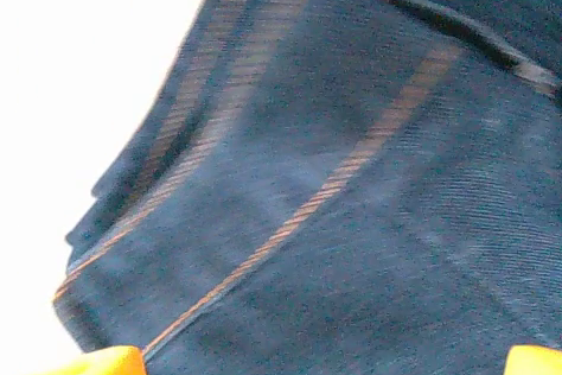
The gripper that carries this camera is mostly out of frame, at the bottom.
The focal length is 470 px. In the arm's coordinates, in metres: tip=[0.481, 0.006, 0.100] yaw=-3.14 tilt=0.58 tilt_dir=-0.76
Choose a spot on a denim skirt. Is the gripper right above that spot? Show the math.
Denim skirt: pixel (417, 199)
Going straight down, the gripper lands at: (419, 281)
Offset right in the picture ~ -0.001 m
Offset up in the picture ~ 0.029 m
Picture right, in the arm's axes = (cos(yaw), sin(yaw)) = (cos(-3.14), sin(-3.14)) = (-1.000, -0.002)
Picture up, in the arm's axes = (-sin(yaw), cos(yaw)) = (0.002, -1.000)
Move = offset right * picture right + offset up * picture up = -0.001 * (-1.000, -0.002) + 0.029 * (0.002, -1.000) = (0.001, -0.029) m
Goal = tip + move = (0.481, 0.006) + (0.001, -0.029) = (0.482, -0.023) m
Distance to move = sqrt(0.001**2 + (-0.029)**2) = 0.029 m
Lined up (within 0.02 m)? 0.029 >= 0.02, so no
